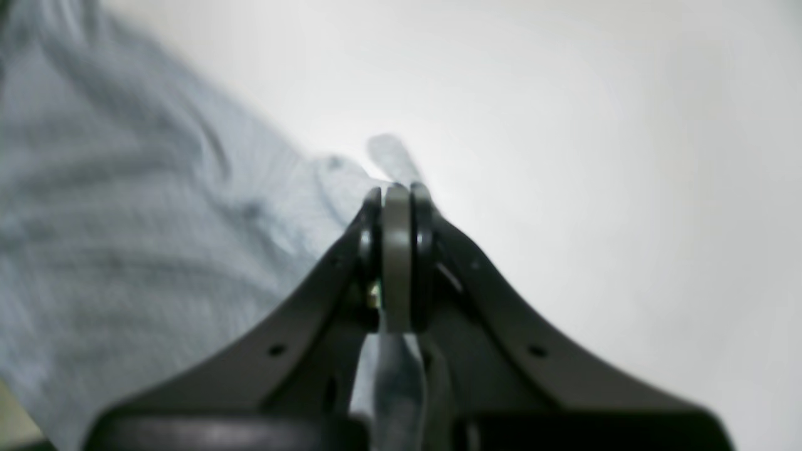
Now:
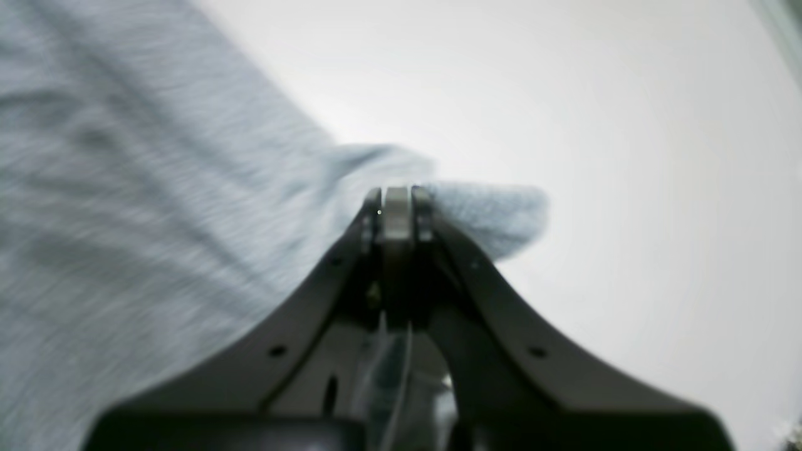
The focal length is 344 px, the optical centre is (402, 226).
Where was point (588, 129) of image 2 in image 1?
[595, 101]
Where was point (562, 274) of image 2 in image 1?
[592, 245]
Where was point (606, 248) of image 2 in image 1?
[639, 214]
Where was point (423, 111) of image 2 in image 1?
[426, 115]
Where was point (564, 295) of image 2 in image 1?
[599, 267]
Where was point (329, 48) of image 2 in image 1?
[343, 82]
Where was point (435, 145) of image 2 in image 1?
[440, 142]
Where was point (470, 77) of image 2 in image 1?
[465, 78]
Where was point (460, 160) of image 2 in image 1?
[465, 151]
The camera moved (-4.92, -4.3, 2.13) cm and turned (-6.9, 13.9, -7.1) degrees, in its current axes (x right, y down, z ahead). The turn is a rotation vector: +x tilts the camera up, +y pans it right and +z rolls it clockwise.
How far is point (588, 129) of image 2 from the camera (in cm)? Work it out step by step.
Match in image 1: (595, 101)
Lens distortion: small
Without the rotation = (595, 101) rotated by (6.9, -13.9, 7.1) degrees = (518, 87)
Parallax in x = 518 - 588 = -70 px
Pixels from centre = 518 - 402 = 116 px
Depth = (focal length * move right - pixels from centre * move ahead) / parallax = (344 * (-4.92) - 116 * 2.13) / (-70) = (-1692.48 - 247.08) / (-70) = -1939.56 / (-70) = 27.7 cm
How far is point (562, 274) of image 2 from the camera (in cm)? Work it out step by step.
Match in image 1: (592, 245)
Lens distortion: small
Without the rotation = (592, 245) rotated by (6.9, -13.9, 7.1) degrees = (493, 220)
Parallax in x = 493 - 562 = -69 px
Pixels from centre = 493 - 402 = 91 px
Depth = (focal length * move right - pixels from centre * move ahead) / parallax = (344 * (-4.92) - 91 * 2.13) / (-69) = (-1692.48 - 193.83) / (-69) = -1886.31 / (-69) = 27.3 cm
